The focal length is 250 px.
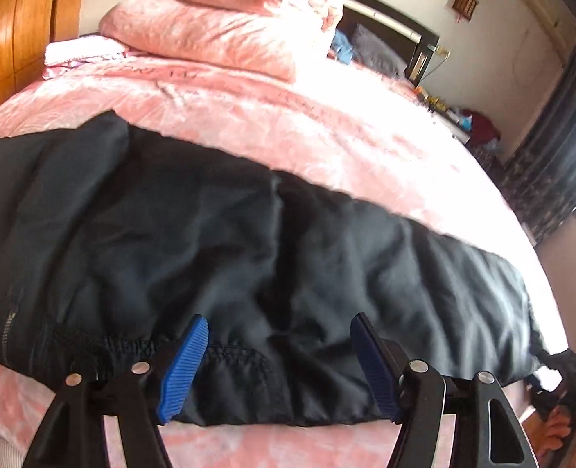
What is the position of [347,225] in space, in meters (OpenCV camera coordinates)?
(0.047, -0.007, 0.195)

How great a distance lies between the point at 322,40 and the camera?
728 mm

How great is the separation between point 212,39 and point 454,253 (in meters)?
0.634

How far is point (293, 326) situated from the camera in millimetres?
147

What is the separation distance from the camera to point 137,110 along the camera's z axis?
28.8 centimetres

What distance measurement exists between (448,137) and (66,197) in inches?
46.75

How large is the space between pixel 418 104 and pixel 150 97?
1372mm

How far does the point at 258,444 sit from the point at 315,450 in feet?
0.122

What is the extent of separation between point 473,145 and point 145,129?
7.396 ft

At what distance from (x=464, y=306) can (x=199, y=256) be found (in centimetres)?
23.9

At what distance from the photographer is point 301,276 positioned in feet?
0.536

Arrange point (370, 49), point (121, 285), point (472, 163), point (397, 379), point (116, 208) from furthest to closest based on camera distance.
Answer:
1. point (370, 49)
2. point (472, 163)
3. point (116, 208)
4. point (121, 285)
5. point (397, 379)

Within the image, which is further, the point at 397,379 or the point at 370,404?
the point at 370,404

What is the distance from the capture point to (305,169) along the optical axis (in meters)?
0.298

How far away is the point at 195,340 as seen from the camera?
0.091m

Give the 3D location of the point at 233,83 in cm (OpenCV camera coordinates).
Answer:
(-10.4, -30.2, 43.0)

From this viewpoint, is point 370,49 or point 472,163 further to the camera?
point 370,49

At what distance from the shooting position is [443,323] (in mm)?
176

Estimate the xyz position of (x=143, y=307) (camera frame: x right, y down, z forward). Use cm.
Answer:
(-8.1, 4.0, 12.0)

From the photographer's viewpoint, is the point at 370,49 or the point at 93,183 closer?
the point at 93,183

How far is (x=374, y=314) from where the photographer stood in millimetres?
167

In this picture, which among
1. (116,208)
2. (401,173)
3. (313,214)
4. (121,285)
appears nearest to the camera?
(121,285)

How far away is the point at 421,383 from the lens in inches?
2.33
